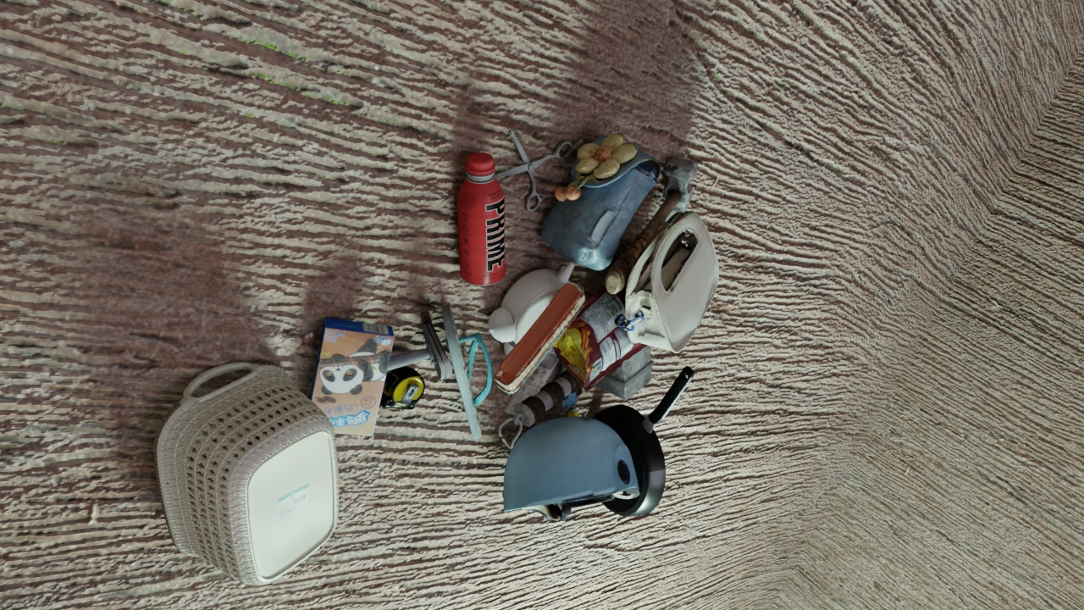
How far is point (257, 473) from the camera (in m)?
0.846
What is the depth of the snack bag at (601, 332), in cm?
119.9
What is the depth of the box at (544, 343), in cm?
109.8
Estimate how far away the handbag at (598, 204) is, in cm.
111.7
